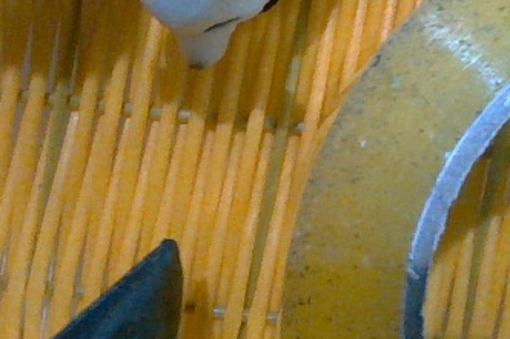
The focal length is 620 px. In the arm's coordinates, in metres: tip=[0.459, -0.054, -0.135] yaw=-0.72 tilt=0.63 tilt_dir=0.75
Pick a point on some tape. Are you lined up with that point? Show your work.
Tape: at (351, 221)
Where the gripper would land, going straight down: (371, 265)
Gap right in the picture ≈ -0.007 m
Gap up in the picture ≈ 0.008 m
Picture right, in the arm's axes = (cos(yaw), sin(yaw)) = (cos(-0.72), sin(-0.72)) = (0.752, -0.659)
Picture up, in the arm's axes = (-sin(yaw), cos(yaw)) = (0.659, 0.752)
Move = gap right * picture right + gap up * picture up = -0.007 * (0.752, -0.659) + 0.008 * (0.659, 0.752) = (0.000, 0.011) m
Goal = tip + move = (0.459, -0.054) + (0.000, 0.011) = (0.459, -0.043) m
Length of the move = sqrt(0.000^2 + 0.011^2) = 0.011 m
Lined up (within 0.02 m)? 0.011 < 0.02, so yes
